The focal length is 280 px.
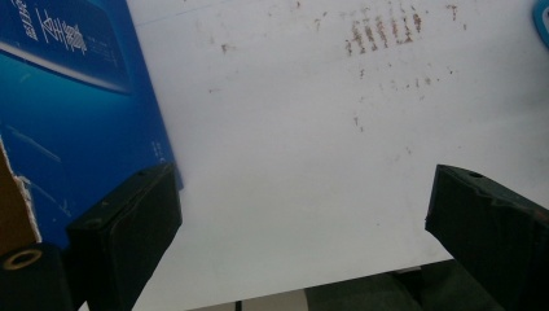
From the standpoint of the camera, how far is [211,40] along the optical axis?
26.6cm

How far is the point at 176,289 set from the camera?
30.4 cm

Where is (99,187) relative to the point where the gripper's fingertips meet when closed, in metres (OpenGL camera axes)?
(-0.114, -0.011, -0.052)

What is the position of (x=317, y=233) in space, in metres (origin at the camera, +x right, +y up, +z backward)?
(0.044, -0.081, -0.291)

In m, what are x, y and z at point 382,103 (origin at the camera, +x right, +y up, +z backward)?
(0.104, 0.051, -0.270)

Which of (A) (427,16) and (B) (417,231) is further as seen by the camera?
(B) (417,231)

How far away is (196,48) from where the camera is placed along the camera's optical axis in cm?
26.8

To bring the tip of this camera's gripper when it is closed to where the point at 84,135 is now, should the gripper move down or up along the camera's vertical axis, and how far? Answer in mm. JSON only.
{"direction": "up", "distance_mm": 20}

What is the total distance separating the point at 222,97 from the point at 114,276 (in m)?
0.228

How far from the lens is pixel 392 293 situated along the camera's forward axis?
1.451 feet

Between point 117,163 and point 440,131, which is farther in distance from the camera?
point 440,131

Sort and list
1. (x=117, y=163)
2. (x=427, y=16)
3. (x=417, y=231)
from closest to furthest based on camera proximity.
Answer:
(x=117, y=163)
(x=427, y=16)
(x=417, y=231)

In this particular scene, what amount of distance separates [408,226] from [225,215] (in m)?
0.188

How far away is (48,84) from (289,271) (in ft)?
0.845

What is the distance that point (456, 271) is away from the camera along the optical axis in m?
0.432

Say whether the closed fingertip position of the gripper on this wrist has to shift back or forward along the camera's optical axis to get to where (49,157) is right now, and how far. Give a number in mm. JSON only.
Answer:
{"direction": "forward", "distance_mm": 23}

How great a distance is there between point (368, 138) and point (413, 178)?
62mm

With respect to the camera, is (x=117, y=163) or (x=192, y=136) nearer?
(x=117, y=163)

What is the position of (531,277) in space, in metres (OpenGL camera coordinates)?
(0.056, -0.027, -0.061)

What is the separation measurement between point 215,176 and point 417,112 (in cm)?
20.8

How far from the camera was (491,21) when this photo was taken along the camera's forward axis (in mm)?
256

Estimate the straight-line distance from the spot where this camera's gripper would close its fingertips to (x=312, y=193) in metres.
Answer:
0.176

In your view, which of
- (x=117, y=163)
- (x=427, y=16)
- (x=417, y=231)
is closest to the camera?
(x=117, y=163)

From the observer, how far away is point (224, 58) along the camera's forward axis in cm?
26.9

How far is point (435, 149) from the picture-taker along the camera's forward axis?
27.5 cm

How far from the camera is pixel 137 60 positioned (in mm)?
256

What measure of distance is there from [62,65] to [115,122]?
0.159 ft
